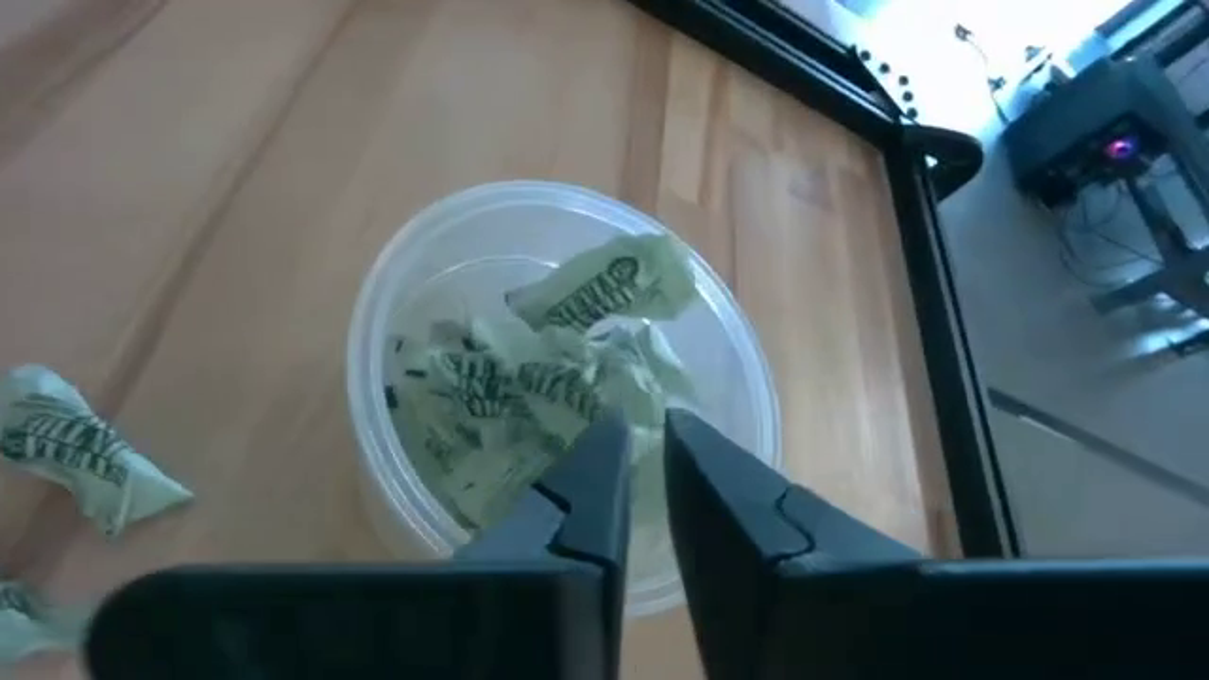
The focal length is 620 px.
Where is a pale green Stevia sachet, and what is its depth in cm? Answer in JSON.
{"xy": [628, 280], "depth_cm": 16.5}
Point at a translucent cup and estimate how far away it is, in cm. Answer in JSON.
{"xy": [484, 242], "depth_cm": 15.8}
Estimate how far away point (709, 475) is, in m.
0.079
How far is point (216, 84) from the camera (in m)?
0.227
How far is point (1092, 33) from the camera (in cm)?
317.5
